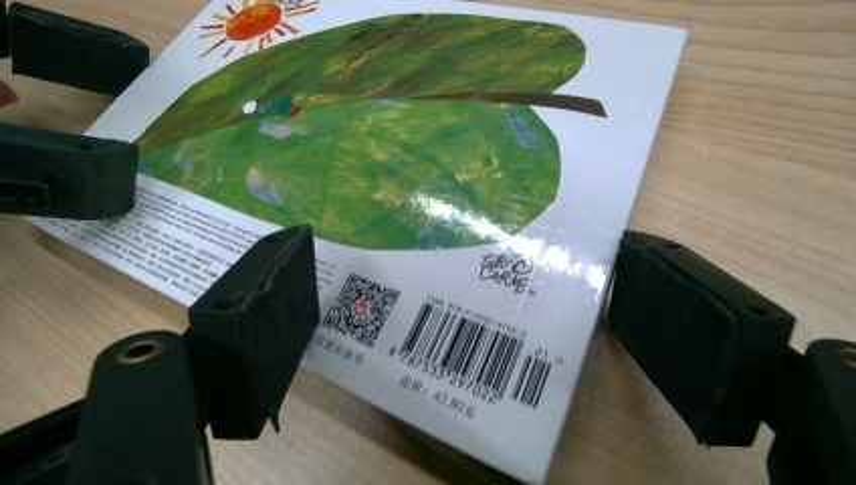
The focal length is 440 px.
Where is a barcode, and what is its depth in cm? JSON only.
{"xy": [453, 342], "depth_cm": 9.0}
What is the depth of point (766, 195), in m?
0.117
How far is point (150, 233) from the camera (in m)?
0.123
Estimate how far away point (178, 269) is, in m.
0.113
